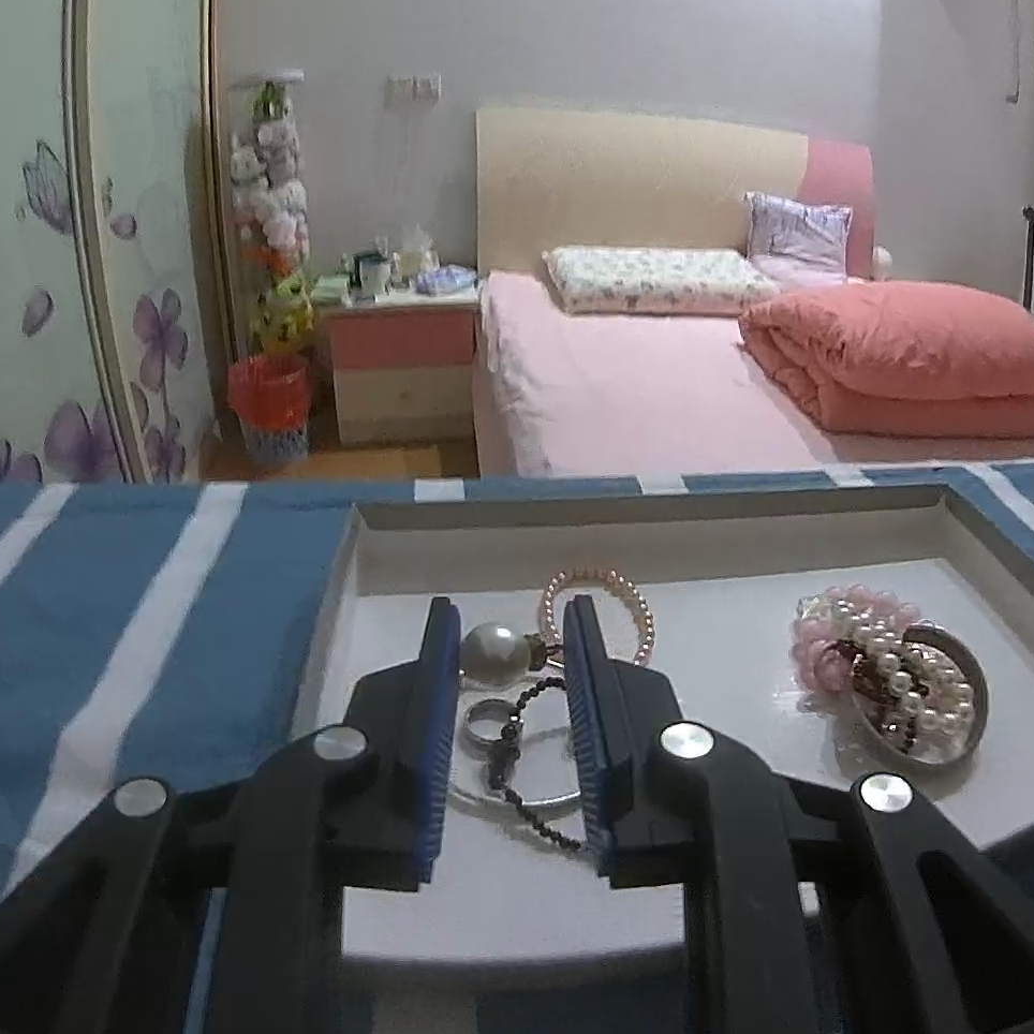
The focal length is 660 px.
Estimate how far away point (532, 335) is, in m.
1.584
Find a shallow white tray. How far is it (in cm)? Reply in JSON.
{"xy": [726, 569], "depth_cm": 30.2}
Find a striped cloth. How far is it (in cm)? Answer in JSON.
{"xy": [5, 650], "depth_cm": 23.0}
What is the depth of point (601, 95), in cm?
192.8
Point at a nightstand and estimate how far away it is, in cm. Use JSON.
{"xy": [404, 350], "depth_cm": 189.2}
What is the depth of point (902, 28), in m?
1.833
